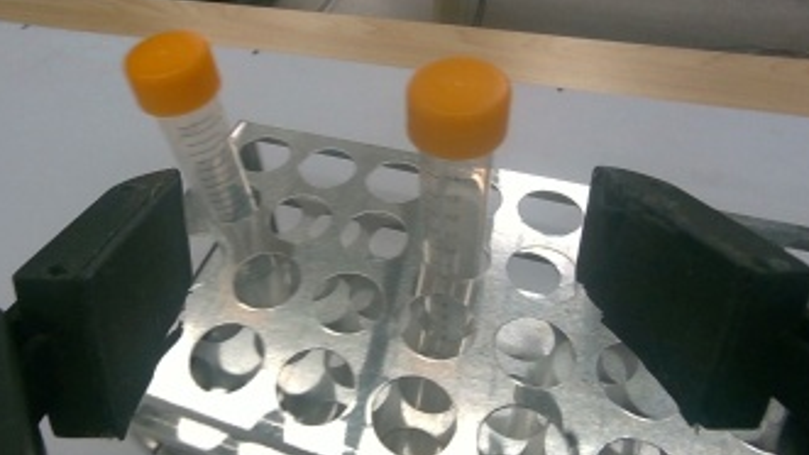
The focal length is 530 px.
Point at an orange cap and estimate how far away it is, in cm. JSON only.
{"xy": [460, 89], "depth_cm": 10.5}
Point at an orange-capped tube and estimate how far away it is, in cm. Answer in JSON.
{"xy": [169, 64], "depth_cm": 12.2}
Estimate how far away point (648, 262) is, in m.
0.08
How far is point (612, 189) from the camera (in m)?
0.09
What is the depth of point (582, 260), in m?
0.10
